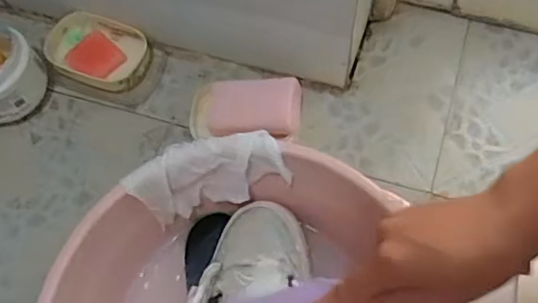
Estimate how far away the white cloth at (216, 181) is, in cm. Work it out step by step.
Edge pixels: (127, 193), (279, 147)
Actual span ≈ 14.3 cm
Apparent span = √((279 - 127)² + (193 - 147)²) = 159 px
Focal length ≈ 560 px
Depth = focal length · actual span / apparent span = 560 · 14.3 / 159 = 50.4 cm
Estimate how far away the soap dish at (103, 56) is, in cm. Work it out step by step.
Edge pixels: (47, 34), (147, 67)
Actual span ≈ 12.8 cm
Apparent span = √((147 - 47)² + (67 - 34)²) = 105 px
Depth = focal length · actual span / apparent span = 560 · 12.8 / 105 = 68.3 cm
